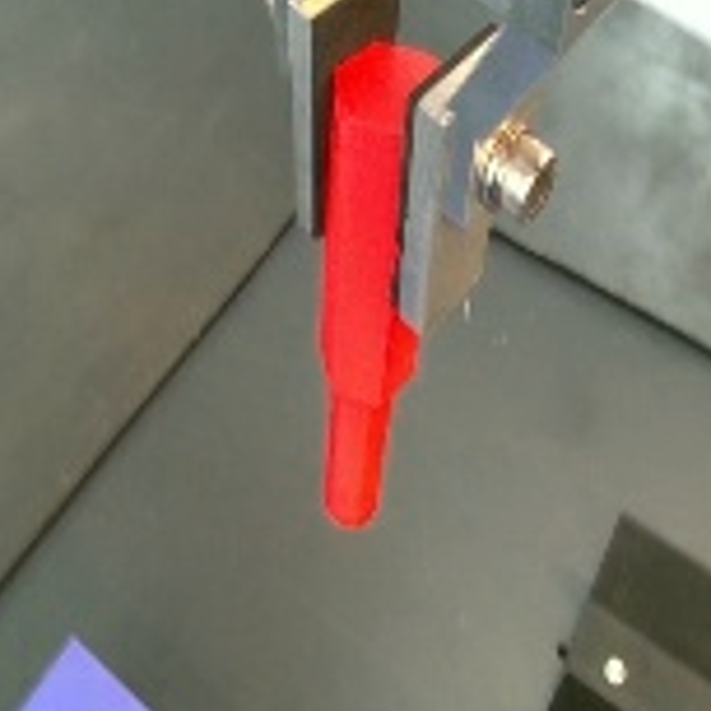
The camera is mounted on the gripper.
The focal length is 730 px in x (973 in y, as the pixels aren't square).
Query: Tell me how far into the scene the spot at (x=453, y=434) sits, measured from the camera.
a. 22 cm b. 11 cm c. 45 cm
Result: c
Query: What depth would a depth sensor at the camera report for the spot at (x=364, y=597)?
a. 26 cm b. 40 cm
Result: b
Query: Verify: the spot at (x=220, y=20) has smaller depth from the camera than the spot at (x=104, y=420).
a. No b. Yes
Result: a
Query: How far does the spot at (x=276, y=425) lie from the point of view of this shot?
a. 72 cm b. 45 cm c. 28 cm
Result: b
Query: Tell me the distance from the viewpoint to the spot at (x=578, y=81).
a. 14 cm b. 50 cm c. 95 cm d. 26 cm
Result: b
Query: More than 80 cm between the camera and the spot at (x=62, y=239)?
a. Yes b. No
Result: b
